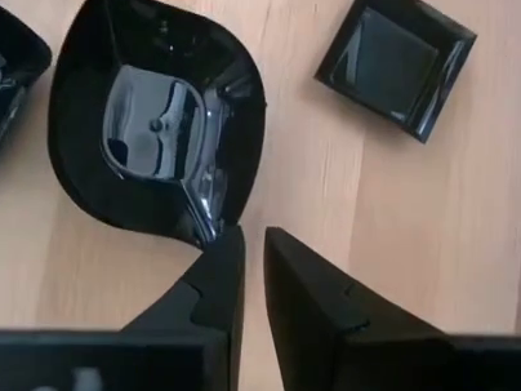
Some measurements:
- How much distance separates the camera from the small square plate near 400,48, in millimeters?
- Roughly 206 mm from the viewpoint.
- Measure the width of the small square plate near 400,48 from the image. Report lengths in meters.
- Roughly 0.061 m.
